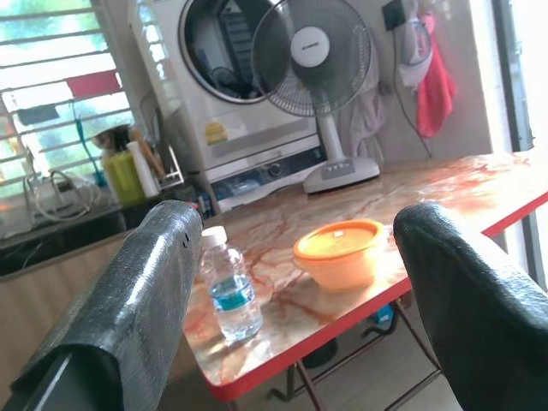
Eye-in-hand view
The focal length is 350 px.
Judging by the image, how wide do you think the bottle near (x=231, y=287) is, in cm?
Just about 5.2cm.

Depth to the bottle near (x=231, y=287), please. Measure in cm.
The camera is 41.4cm from the bottle near (x=231, y=287).

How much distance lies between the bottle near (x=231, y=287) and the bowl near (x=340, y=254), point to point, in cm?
Around 13.9cm.

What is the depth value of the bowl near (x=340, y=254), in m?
0.428m from the camera.

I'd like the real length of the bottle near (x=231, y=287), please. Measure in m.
Around 0.144m, longest side.

